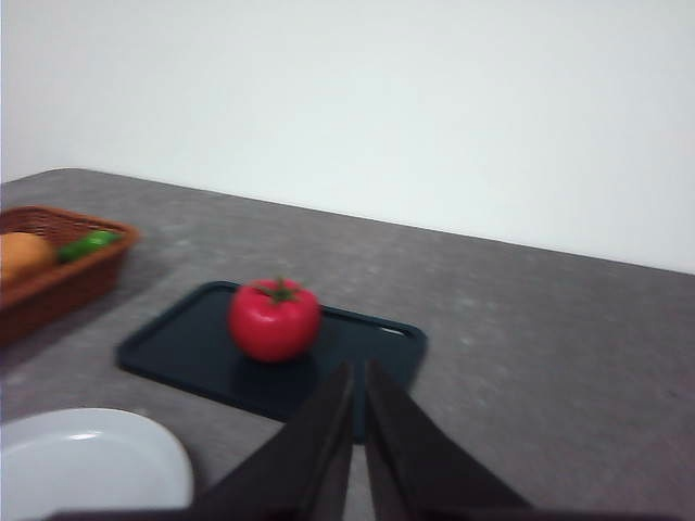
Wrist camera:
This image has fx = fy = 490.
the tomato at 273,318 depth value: 42 centimetres
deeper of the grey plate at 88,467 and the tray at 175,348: the tray
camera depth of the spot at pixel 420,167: 73 centimetres
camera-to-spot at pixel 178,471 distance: 33 centimetres
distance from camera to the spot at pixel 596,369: 47 centimetres
